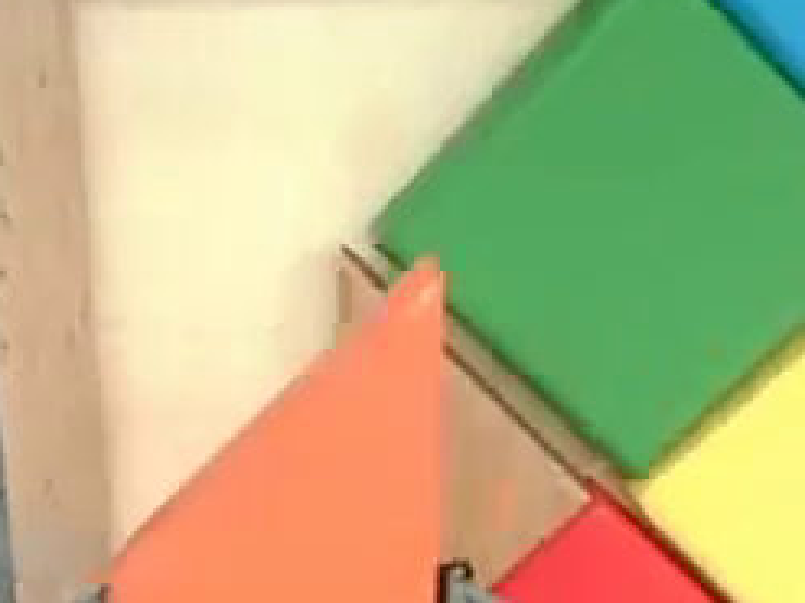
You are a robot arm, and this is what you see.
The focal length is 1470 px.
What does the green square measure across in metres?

0.035 metres

